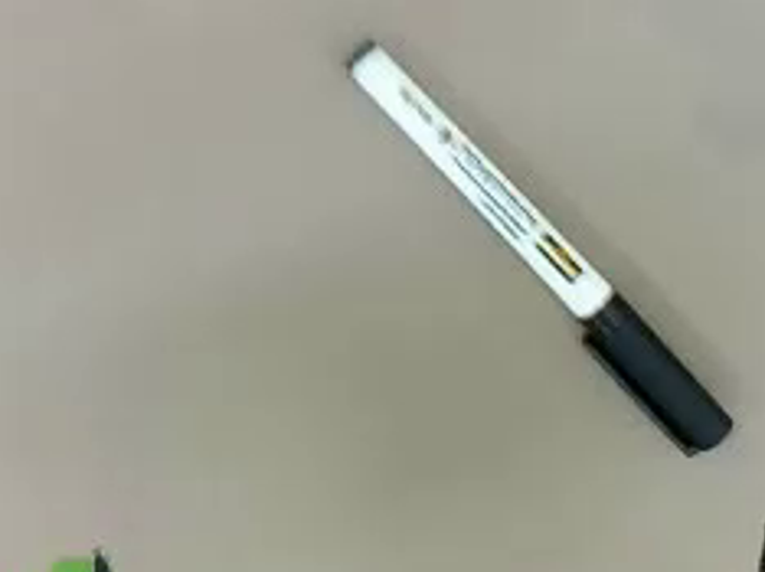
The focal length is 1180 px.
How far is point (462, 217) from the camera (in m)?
0.302
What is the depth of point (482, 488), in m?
0.318
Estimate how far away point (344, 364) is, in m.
0.313
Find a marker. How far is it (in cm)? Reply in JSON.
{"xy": [626, 344], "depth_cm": 29.6}
